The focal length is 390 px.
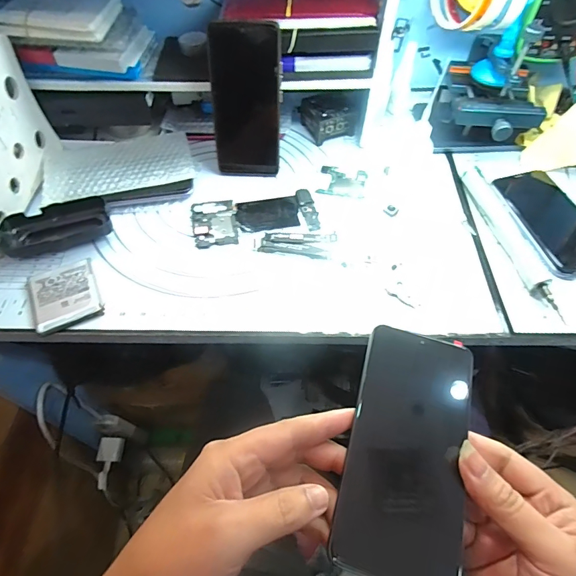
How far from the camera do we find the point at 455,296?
0.404 metres

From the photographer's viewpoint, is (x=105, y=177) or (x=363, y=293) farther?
(x=105, y=177)

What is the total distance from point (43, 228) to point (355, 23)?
399 millimetres

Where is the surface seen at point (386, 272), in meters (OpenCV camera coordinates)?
(0.105, -0.016, 0.418)

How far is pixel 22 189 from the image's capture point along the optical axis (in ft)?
1.432

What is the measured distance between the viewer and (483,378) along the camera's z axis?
80.2 centimetres

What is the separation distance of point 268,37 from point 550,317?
0.398m

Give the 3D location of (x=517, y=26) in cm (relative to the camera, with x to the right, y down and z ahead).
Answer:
(24.9, -28.4, 42.7)

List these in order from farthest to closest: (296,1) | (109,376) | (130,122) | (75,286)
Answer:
(109,376)
(130,122)
(296,1)
(75,286)

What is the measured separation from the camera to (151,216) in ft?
1.492

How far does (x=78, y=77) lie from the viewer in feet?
1.442

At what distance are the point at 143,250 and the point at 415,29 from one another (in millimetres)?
428

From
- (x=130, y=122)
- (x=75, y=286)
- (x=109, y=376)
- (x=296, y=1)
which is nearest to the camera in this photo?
(x=75, y=286)

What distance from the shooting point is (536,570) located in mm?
206

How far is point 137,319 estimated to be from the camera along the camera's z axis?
0.381 metres

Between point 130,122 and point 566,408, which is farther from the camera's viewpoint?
point 566,408

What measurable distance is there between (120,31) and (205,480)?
0.453 meters

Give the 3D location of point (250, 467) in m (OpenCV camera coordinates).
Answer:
(-0.021, 0.104, 0.227)

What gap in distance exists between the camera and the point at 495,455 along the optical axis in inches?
9.87

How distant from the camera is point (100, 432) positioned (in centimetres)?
72.9

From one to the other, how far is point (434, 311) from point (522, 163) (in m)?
0.253

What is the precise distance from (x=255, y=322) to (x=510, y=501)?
246 mm

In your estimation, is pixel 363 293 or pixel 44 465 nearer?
pixel 363 293
